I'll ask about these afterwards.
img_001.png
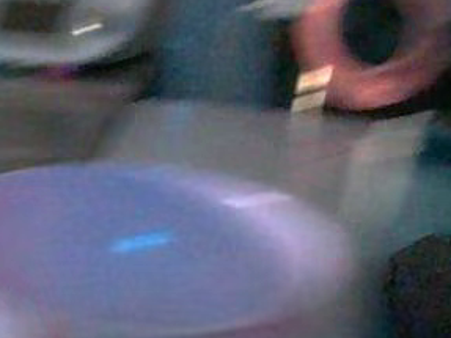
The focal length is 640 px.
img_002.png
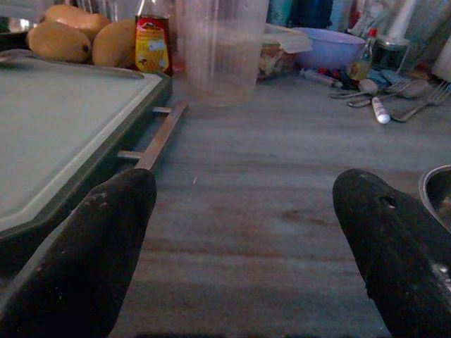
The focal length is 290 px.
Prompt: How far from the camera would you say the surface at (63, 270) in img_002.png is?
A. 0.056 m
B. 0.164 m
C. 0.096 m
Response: A

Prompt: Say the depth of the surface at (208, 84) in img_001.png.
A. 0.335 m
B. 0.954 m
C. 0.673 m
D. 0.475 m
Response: B

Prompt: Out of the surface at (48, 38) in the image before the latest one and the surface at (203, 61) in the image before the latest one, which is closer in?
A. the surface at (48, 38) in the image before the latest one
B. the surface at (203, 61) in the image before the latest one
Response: A

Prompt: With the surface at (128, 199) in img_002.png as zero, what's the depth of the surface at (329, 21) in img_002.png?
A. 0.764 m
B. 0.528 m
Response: B

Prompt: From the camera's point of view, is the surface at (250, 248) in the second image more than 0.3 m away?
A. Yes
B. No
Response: B

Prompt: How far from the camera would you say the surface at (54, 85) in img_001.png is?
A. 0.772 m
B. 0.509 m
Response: A

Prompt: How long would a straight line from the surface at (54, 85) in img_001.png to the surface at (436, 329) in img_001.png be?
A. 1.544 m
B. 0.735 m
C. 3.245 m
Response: B

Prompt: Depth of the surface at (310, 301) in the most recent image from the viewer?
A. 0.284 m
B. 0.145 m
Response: B

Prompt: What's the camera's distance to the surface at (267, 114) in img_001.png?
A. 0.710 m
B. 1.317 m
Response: A

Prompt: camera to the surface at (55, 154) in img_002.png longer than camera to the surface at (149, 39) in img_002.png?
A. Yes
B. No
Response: B

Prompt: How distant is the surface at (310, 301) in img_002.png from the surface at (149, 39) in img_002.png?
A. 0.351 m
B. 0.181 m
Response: A

